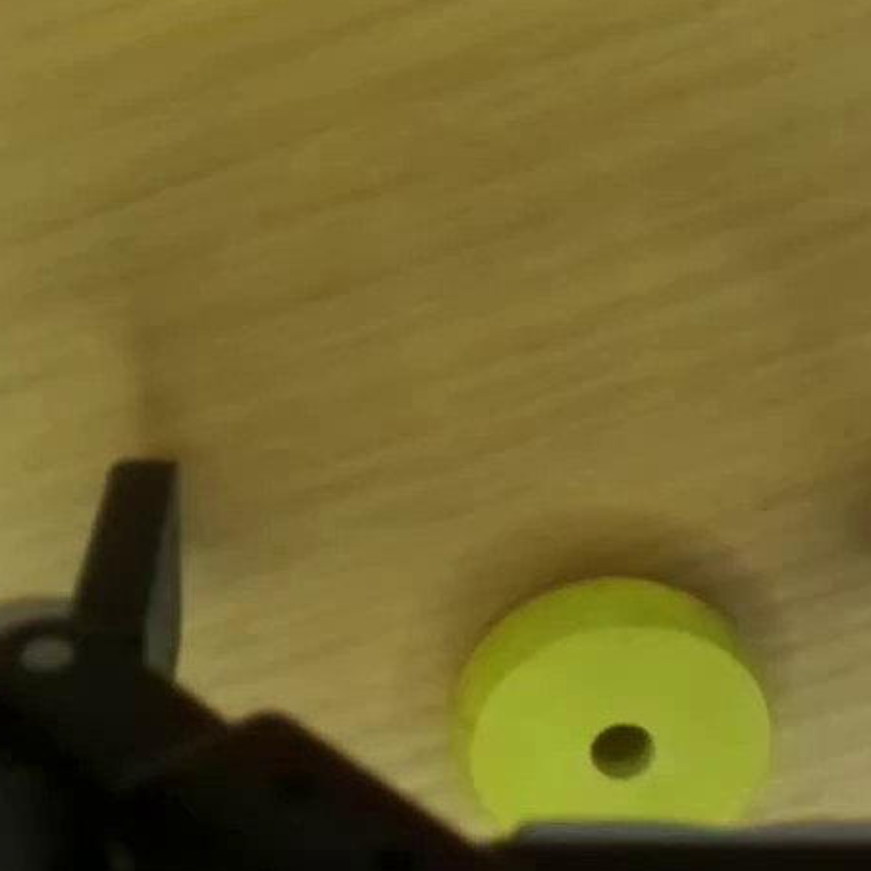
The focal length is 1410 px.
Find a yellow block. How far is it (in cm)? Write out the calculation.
Location: (609, 688)
Opposite edges: (459, 708), (766, 697)
Size in the image = sqrt((766 - 459)^2 + (708 - 697)^2) = 307 px
True size ≈ 3.7 cm
Depth = focal length * true size / size in the image = 1410 * 3.7 / 307 = 17.0 cm
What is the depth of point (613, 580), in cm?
17.2
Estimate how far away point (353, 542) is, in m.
0.17
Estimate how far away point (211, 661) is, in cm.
17.7
